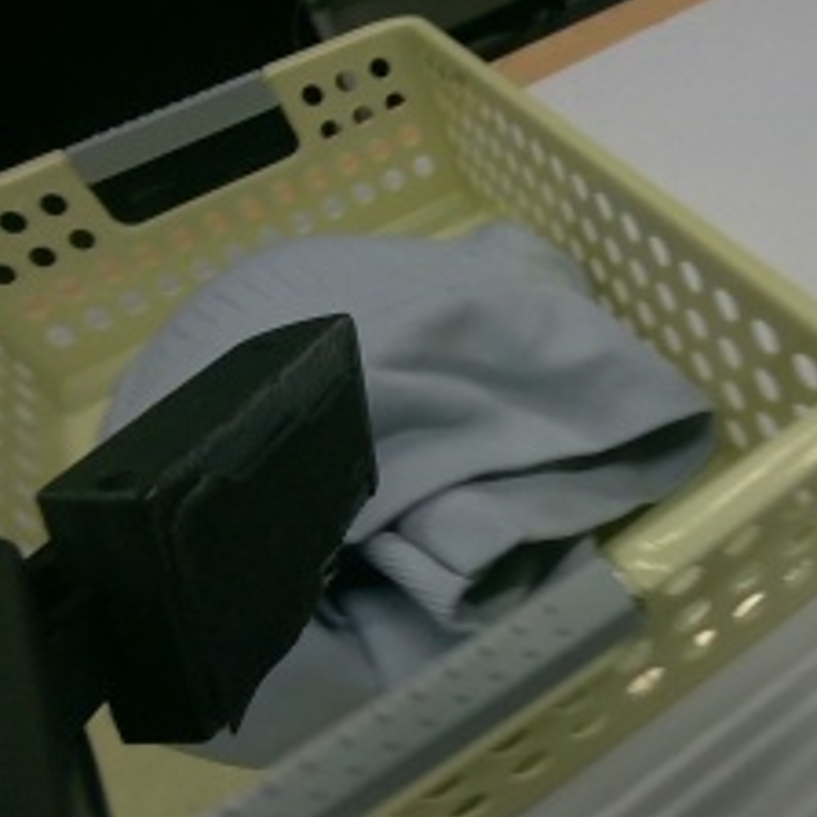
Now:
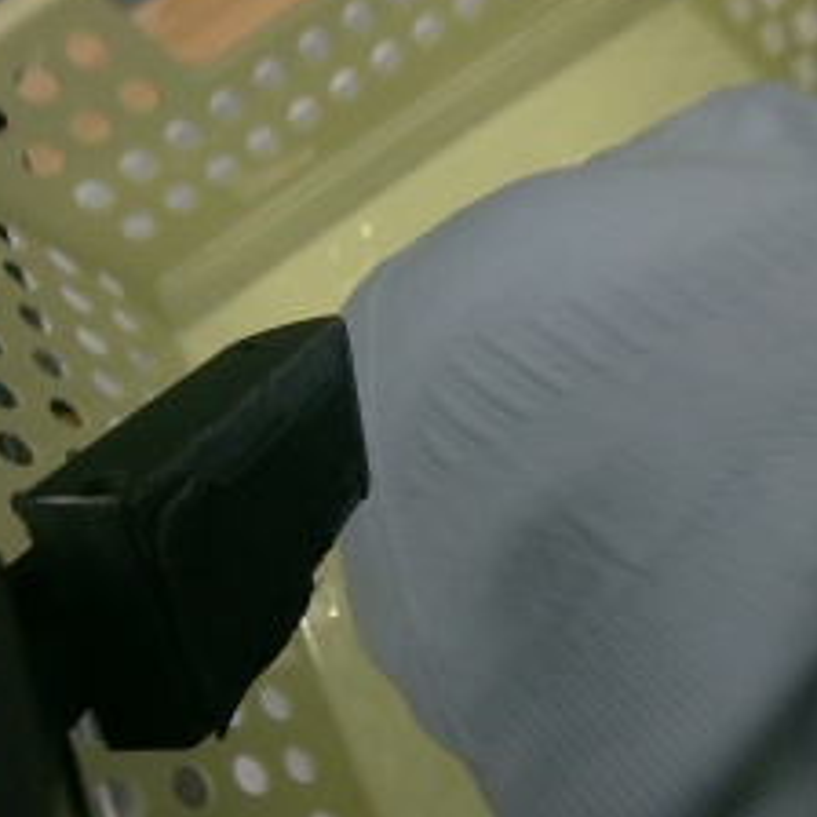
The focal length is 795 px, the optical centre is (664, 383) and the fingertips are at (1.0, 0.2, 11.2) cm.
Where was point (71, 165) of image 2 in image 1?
[21, 283]
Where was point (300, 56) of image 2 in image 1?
[204, 229]
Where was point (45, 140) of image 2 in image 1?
[8, 263]
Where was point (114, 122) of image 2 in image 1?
[61, 257]
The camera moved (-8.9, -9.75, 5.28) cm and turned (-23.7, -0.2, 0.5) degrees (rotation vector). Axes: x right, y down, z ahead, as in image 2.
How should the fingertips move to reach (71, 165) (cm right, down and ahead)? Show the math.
In image 1: (21, 283)
Lens distortion: small
Without the rotation = (21, 283) rotated by (23.7, 0.2, -0.5) degrees = (-75, -84)
Disparity in y = -84 − 165 = -249 px
Pixels from centre = -84 − 383 = -467 px
Depth = (focal length × move down − pixels from centre × move ahead) ÷ disparity = (795 × (-9.75) − (-467) × 5.28) ÷ (-249) = (-7751.25 − (-2465.76)) ÷ (-249) = -5285.49 ÷ (-249) = 21.2 cm
Right of the camera ≈ -16.0 cm
Down from the camera ≈ -5.9 cm
Offset = (right, down, depth) − fingertips = (-16.0, -5.9, 21.2) − (1.0, 0.2, 11.2) = (-17.0, -6.1, 10.0) cm
Between the fingers? no
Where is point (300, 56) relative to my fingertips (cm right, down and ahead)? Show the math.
In image 1: (204, 229)
Lens distortion: small
Without the rotation = (204, 229) rotated by (23.7, 0.2, -0.5) degrees = (117, -161)
Disparity in y = -161 − 56 = -217 px
Pixels from centre = -161 − 383 = -544 px
Depth = (focal length × move down − pixels from centre × move ahead) ÷ disparity = (795 × (-9.75) − (-544) × 5.28) ÷ (-217) = (-7751.25 − (-2872.32)) ÷ (-217) = -4878.93 ÷ (-217) = 22.5 cm
Right of the camera ≈ -10.4 cm
Down from the camera ≈ -9.4 cm
Offset = (right, down, depth) − fingertips = (-10.4, -9.4, 22.5) − (1.0, 0.2, 11.2) = (-11.4, -9.6, 11.3) cm
Between the fingers? no
